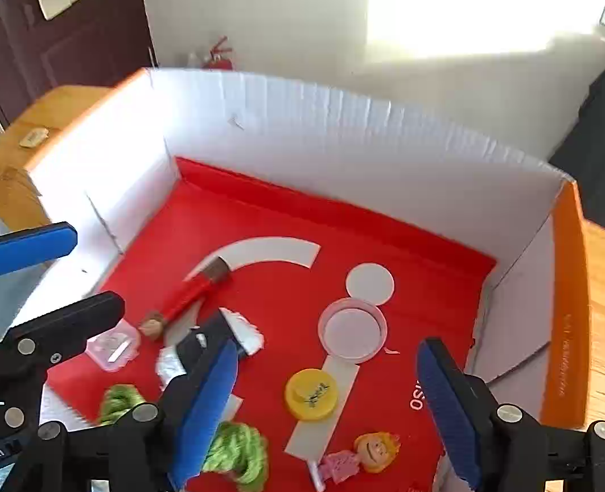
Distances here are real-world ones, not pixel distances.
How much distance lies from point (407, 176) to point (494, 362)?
130mm

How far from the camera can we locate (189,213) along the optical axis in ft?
0.947

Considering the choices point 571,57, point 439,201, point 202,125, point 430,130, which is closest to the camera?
point 430,130

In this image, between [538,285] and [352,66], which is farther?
[352,66]

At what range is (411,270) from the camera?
0.250 metres

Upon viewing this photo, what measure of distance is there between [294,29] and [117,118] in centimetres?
118.8

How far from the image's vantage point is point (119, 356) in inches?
8.09

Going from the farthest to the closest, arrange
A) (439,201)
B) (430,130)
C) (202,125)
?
(202,125) → (439,201) → (430,130)

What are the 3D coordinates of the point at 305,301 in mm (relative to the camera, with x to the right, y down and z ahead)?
(2, 38, 242)

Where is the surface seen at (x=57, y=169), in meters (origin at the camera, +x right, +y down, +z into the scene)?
(-0.144, -0.045, 0.167)

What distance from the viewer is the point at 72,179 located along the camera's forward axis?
0.180 meters

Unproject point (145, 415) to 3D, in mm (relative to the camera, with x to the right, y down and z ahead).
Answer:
(-38, 40, 72)

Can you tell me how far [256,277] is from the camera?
0.254 metres

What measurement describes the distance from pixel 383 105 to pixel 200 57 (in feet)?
5.009

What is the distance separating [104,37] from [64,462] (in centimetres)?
162.0

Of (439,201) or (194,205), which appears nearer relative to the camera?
(439,201)

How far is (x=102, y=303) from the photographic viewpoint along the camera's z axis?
123 mm

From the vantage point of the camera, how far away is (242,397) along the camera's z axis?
7.98 inches

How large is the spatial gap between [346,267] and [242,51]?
1.367 meters

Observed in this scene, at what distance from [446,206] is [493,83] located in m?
1.062

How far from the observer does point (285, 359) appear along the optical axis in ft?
0.717

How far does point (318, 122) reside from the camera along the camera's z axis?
0.221 meters
